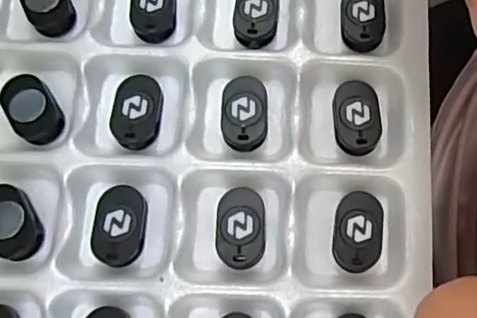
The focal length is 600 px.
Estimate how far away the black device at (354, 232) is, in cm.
22.1
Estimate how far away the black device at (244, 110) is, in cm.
23.1
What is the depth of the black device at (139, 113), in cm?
23.1
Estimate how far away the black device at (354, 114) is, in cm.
23.3
